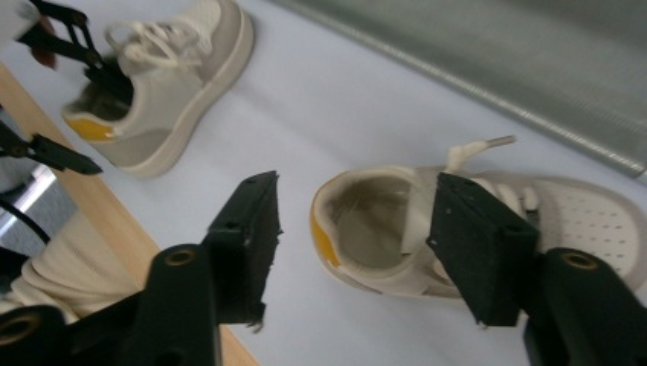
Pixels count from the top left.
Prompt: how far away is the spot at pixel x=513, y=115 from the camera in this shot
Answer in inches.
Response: 8.1 inches

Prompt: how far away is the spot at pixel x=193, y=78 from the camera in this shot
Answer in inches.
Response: 9.5 inches

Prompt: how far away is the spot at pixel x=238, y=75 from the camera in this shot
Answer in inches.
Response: 10.8 inches

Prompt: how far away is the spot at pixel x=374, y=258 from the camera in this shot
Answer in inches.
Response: 6.4 inches

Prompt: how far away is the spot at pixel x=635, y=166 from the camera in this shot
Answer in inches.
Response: 7.0 inches

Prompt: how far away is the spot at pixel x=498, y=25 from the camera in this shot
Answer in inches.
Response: 9.0 inches

